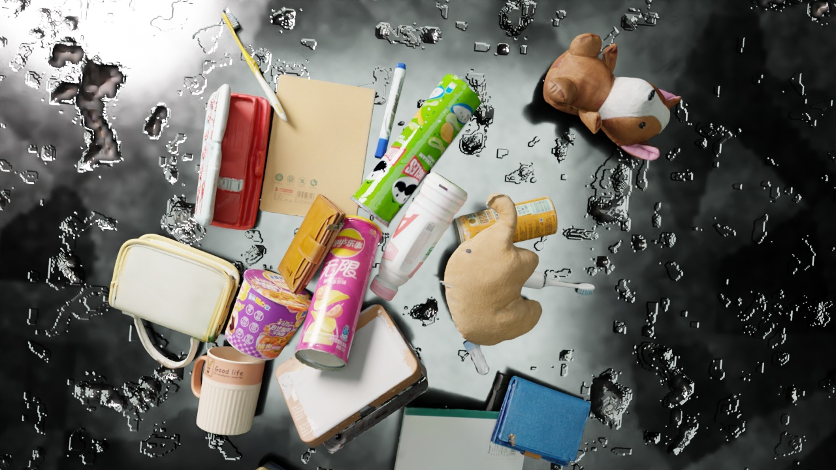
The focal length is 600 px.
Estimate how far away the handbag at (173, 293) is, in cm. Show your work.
Edges: (112, 275), (227, 317)
True size across the line of sight: about 17.9 cm
Size in the image = sqrt((227 - 112)^2 + (317 - 275)^2) = 122 px
Depth = focal length * true size / size in the image = 600 * 17.9 / 122 = 88.0 cm
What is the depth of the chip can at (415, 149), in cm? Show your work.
Edges: (466, 82), (369, 212)
True size across the line of sight: about 23.8 cm
Size in the image = sqrt((466 - 369)^2 + (212 - 82)^2) = 162 px
Depth = focal length * true size / size in the image = 600 * 23.8 / 162 = 88.1 cm
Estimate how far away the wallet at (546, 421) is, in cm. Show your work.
Edges: (501, 409), (582, 434)
True size across the line of sight: about 12.8 cm
Size in the image = sqrt((582 - 501)^2 + (434 - 409)^2) = 85 px
Depth = focal length * true size / size in the image = 600 * 12.8 / 85 = 90.4 cm
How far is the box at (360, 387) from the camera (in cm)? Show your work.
Edges: (295, 427), (415, 349)
True size across the line of sight: about 19.8 cm
Size in the image = sqrt((415 - 295)^2 + (427 - 349)^2) = 143 px
Depth = focal length * true size / size in the image = 600 * 19.8 / 143 = 83.1 cm
